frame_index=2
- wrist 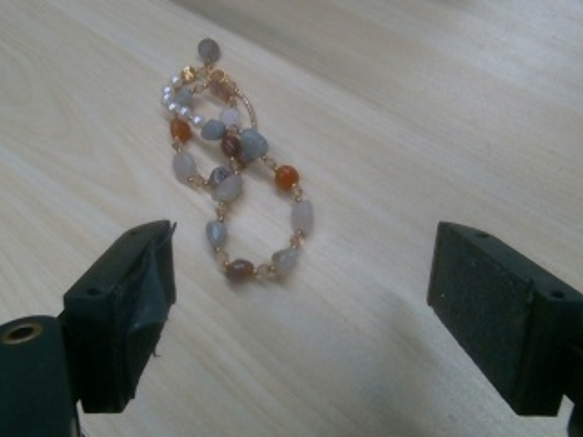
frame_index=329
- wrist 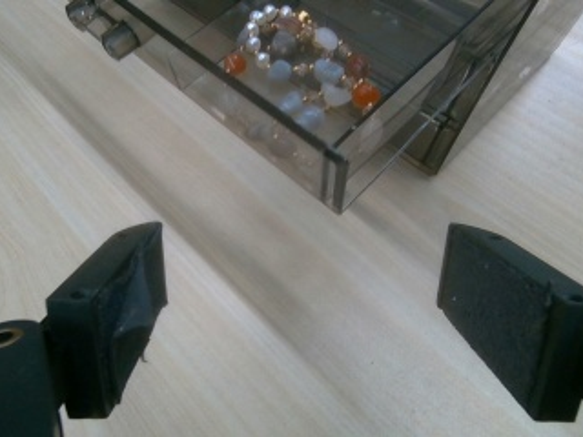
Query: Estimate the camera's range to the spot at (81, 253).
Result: 188 mm
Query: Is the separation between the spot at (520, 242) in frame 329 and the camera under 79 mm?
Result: no
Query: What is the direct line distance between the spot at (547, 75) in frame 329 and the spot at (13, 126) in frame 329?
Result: 321 mm
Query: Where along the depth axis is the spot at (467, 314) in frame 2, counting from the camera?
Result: 84 mm
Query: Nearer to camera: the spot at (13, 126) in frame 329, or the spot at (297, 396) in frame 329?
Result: the spot at (297, 396) in frame 329
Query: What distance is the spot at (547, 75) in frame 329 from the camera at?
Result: 244 mm
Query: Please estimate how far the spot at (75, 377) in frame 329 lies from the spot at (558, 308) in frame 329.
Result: 82 mm
